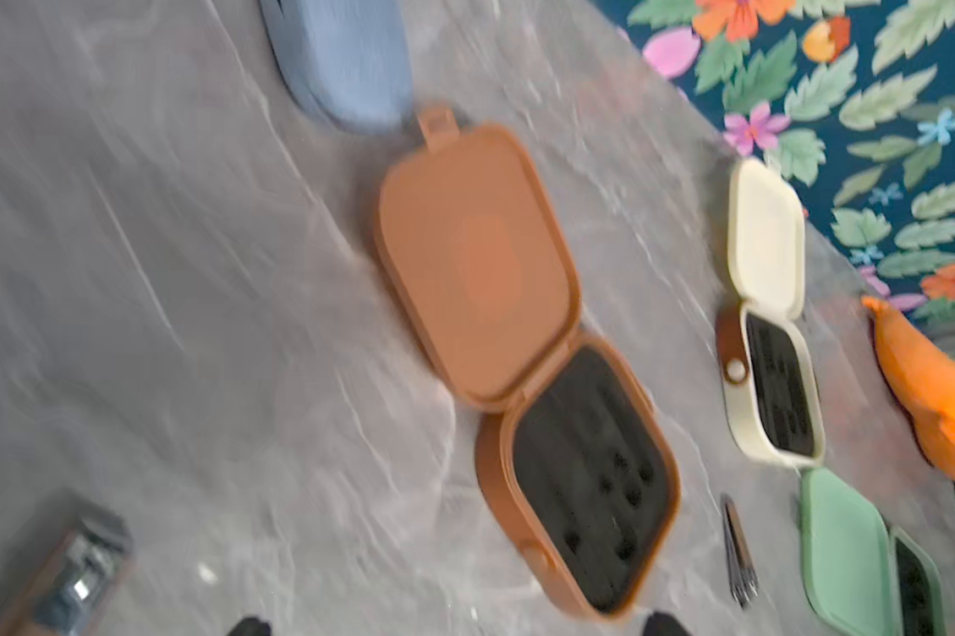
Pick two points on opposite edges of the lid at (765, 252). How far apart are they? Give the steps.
True size: about 11.6 cm
Edge pixels: (765, 164), (765, 309)
Size in the image = 309 - 164 = 145 px
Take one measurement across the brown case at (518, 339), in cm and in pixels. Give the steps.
True size: about 23.4 cm
Edge pixels: (419, 114), (633, 599)
Size in the image = sqrt((633 - 419)^2 + (599 - 114)^2) = 530 px
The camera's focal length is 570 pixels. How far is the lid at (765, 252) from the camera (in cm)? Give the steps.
Depth = focal length * true size / size in the image = 570 * 11.6 / 145 = 45.6 cm
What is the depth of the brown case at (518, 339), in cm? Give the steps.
Depth = focal length * true size / size in the image = 570 * 23.4 / 530 = 25.2 cm
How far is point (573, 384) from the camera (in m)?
0.286
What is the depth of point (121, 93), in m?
0.201
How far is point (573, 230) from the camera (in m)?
0.343
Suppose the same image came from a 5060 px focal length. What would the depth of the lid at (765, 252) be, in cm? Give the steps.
Depth = focal length * true size / size in the image = 5060 * 11.6 / 145 = 404.8 cm
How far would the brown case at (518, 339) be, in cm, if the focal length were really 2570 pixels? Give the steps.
Depth = focal length * true size / size in the image = 2570 * 23.4 / 530 = 113.5 cm
